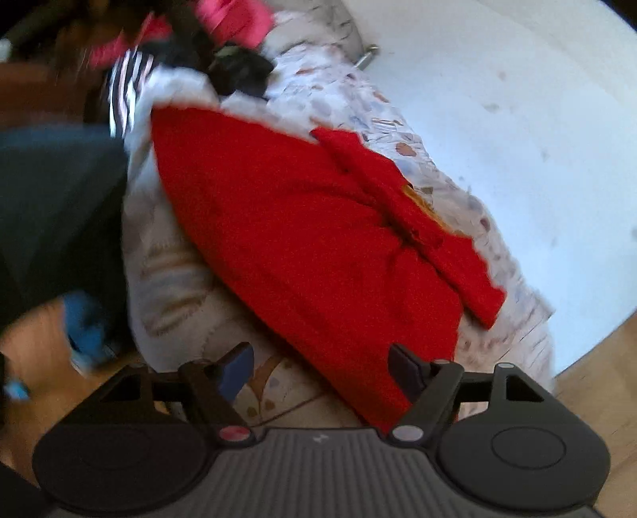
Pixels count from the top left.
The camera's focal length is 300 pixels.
[INFO] point <468, 64> depth value (m): 1.281
[INFO] point <206, 346> depth value (m): 0.168
[INFO] d_depth(point <360, 242>, point <214, 173>) (m): 0.058
